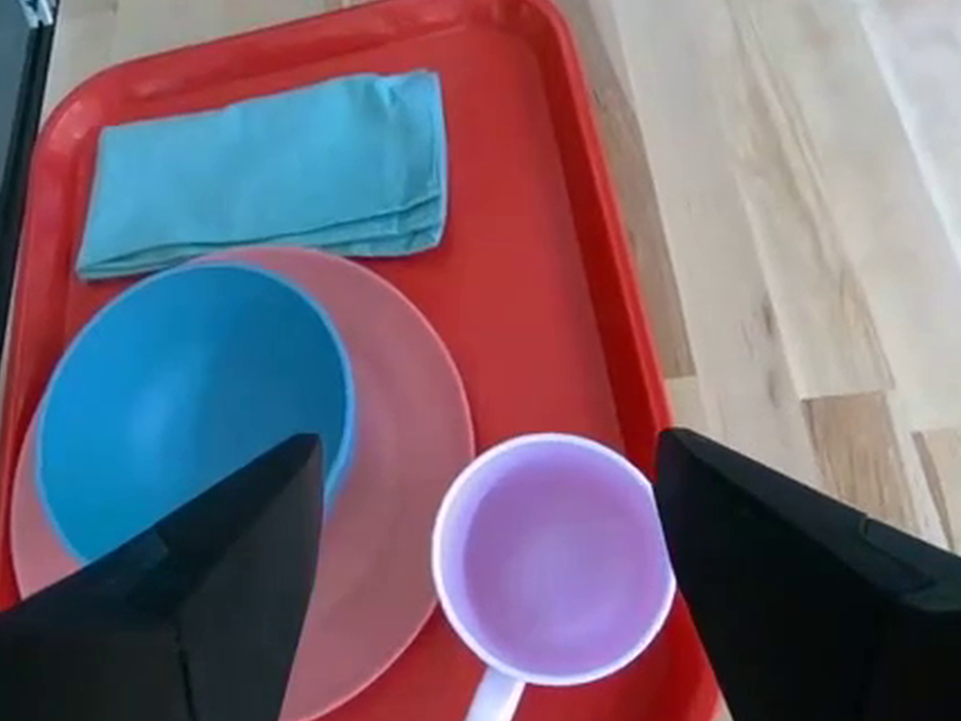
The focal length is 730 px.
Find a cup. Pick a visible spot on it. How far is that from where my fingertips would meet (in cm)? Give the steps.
Where the fingertips would meet: pixel (491, 459), depth ≈ 10.9 cm
Cup: pixel (553, 578), depth ≈ 28.8 cm
Ahead = object depth - fingertip depth = 28.8 - 10.9 = 17.9 cm
Right of the fingertips ≈ 4.2 cm
Down from the fingertips ≈ 7.8 cm
Distance = √(ahead² + right² + down²) = √(17.9² + 4.2² + 7.8²) = 20.0 cm
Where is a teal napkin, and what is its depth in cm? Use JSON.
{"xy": [304, 167], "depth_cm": 44.8}
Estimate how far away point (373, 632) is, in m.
0.338
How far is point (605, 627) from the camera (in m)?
0.261
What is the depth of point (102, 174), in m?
0.480
